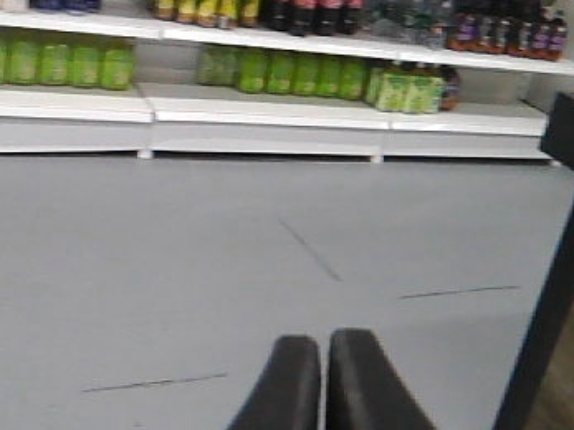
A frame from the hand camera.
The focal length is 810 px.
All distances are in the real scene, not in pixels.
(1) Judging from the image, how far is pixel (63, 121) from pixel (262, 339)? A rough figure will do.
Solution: 1.1 meters
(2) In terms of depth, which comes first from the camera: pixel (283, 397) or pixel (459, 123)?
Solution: pixel (283, 397)
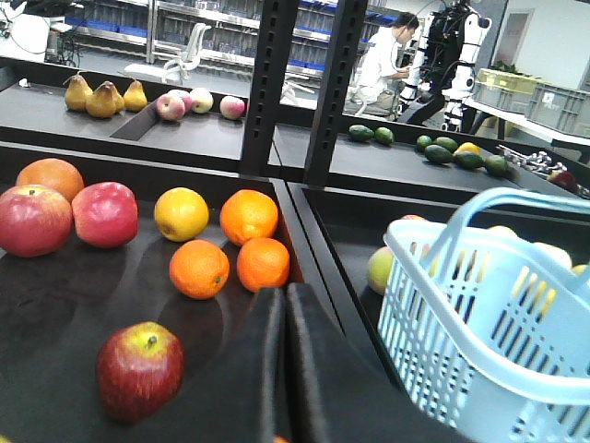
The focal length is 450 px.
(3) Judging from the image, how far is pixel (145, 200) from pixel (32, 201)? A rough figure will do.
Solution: 0.3 meters
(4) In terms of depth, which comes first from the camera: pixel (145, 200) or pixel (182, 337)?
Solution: pixel (182, 337)
